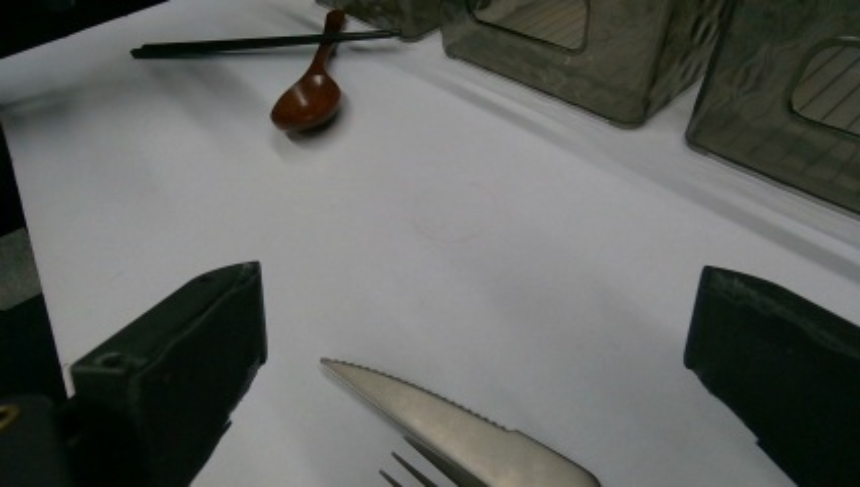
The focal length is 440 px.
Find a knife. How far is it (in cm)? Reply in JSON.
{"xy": [504, 457], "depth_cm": 13.3}
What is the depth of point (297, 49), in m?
0.34
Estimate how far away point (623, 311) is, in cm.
15.9
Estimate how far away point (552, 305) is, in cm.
16.5
